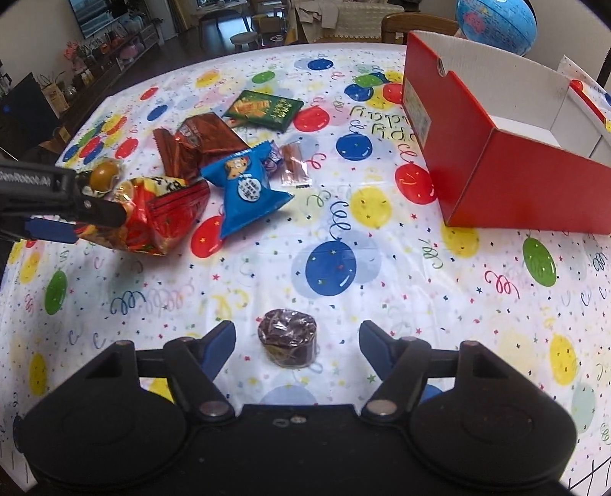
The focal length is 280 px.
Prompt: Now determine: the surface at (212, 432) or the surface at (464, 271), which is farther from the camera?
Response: The surface at (464, 271).

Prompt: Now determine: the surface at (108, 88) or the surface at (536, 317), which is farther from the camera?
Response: The surface at (108, 88).

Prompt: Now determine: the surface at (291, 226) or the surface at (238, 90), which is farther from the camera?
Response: The surface at (238, 90).

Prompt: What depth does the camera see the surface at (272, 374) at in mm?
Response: About 183 millimeters.

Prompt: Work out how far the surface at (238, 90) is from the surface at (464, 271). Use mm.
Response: About 385 millimeters.

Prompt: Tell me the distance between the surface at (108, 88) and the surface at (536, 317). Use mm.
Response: About 3418 millimeters.

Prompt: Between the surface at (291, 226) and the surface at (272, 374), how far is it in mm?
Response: About 119 millimeters.

